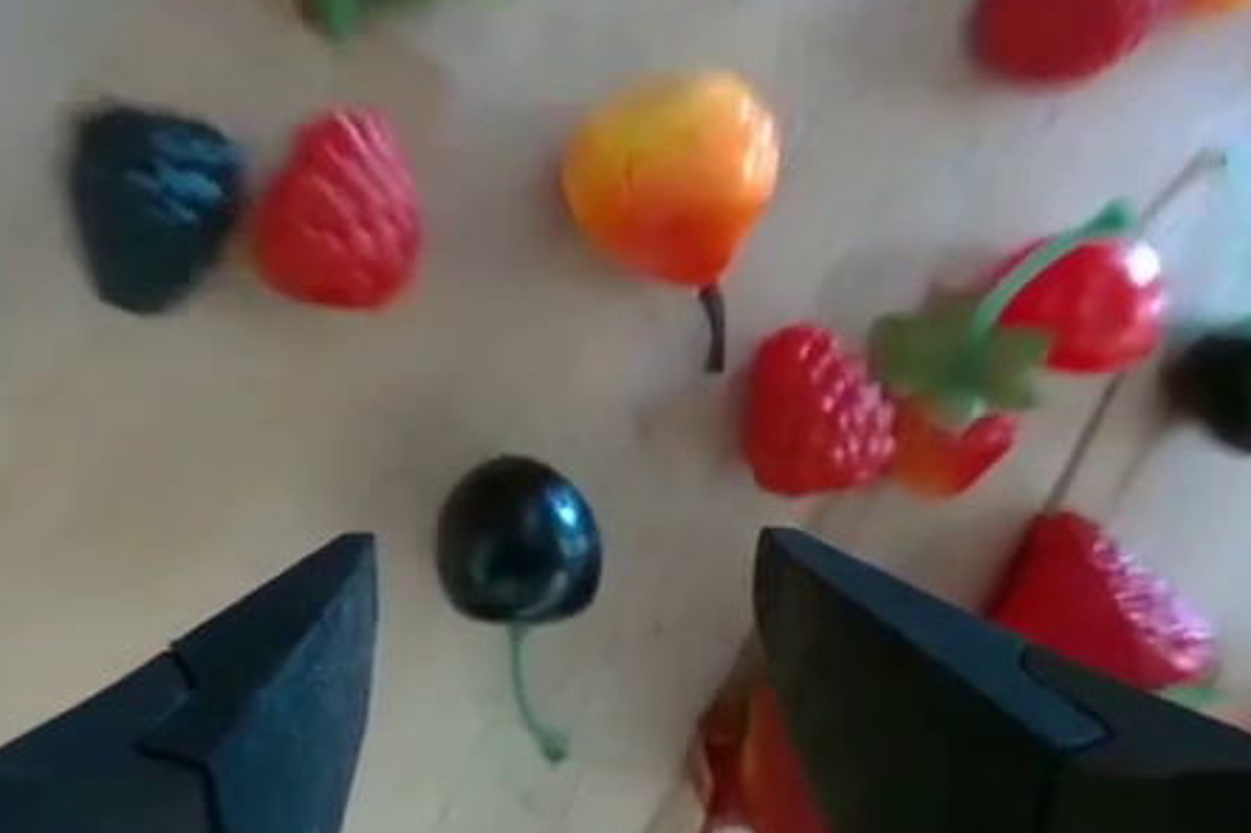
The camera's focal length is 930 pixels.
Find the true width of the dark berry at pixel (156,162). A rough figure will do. 19 mm.
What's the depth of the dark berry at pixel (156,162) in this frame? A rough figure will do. 114 mm.
